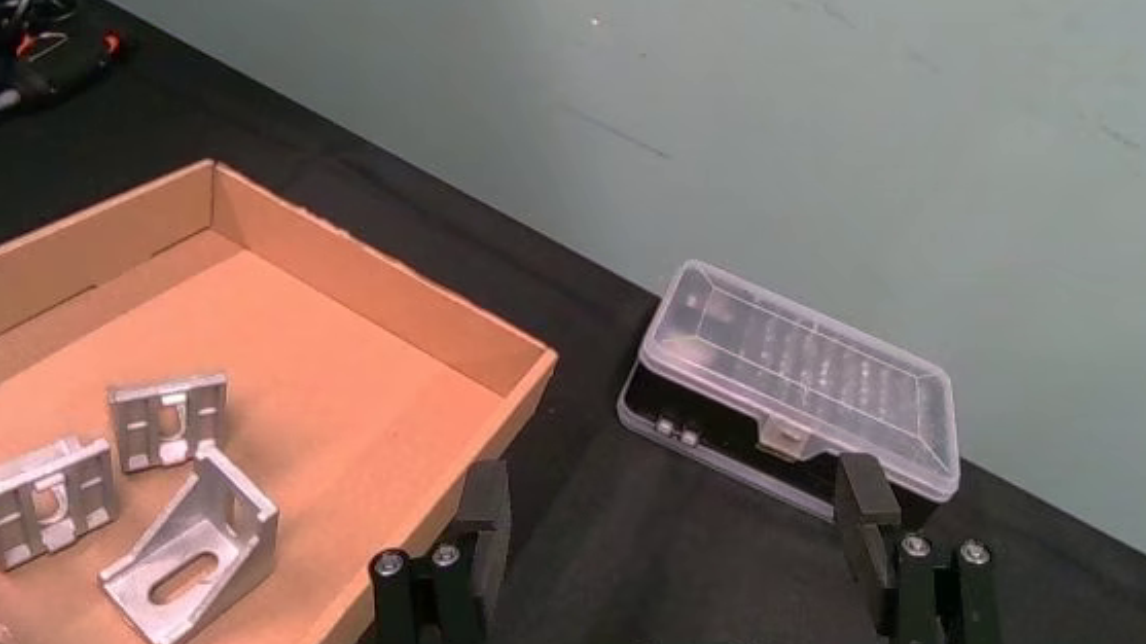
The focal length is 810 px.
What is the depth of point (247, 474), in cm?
31.0
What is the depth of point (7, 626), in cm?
24.4
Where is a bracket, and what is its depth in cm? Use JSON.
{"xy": [223, 523], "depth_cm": 27.5}
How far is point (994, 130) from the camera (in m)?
0.626
